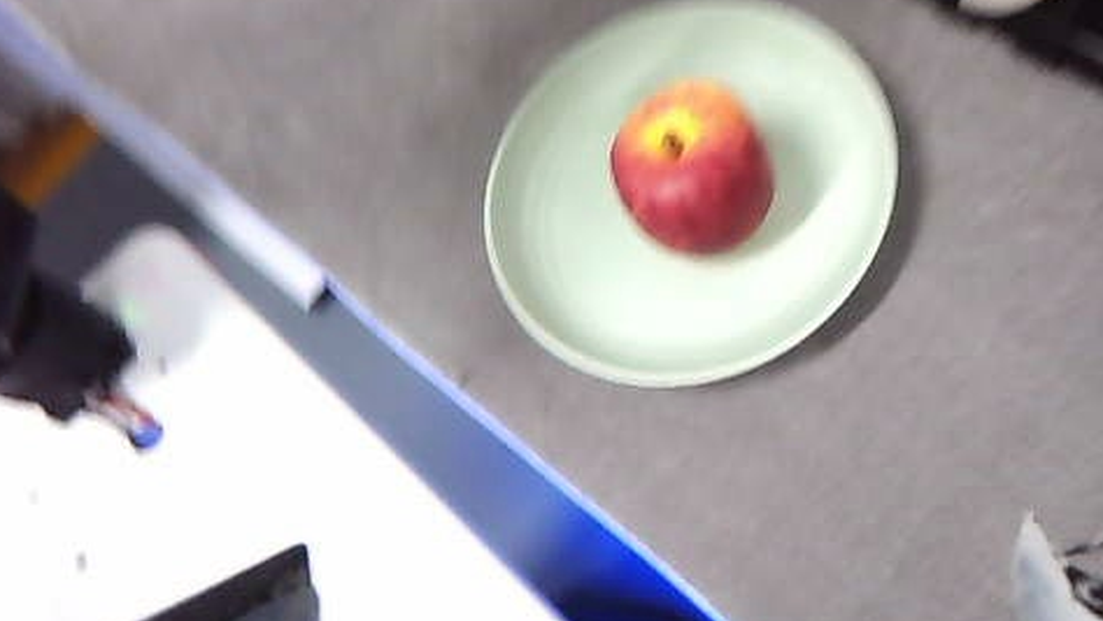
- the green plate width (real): 206 millimetres.
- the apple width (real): 65 millimetres.
